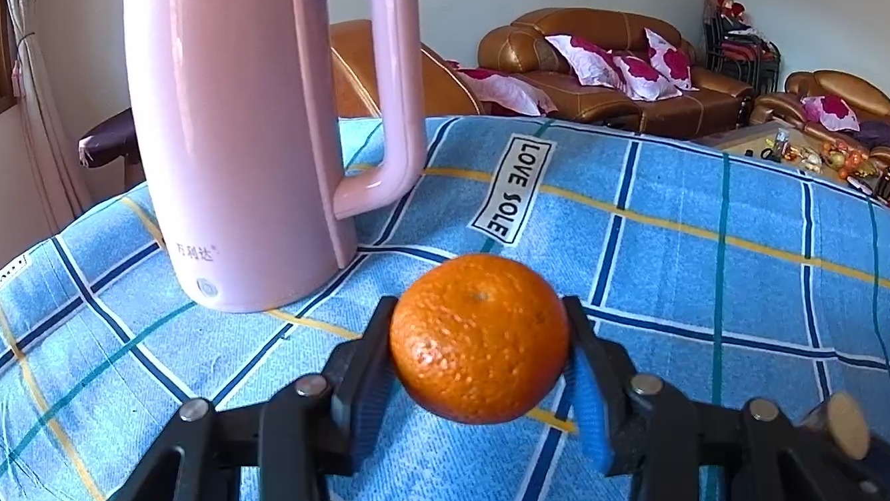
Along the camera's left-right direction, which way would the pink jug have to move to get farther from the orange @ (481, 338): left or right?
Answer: Left
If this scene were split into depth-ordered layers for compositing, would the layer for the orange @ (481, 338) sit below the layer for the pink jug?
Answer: No
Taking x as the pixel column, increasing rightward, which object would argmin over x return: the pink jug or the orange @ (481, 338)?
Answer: The pink jug
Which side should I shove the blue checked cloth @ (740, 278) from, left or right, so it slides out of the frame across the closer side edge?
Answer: Left
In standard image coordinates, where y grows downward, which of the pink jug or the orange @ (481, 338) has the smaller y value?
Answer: The pink jug
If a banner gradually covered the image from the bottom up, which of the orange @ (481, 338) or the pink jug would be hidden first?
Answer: The orange
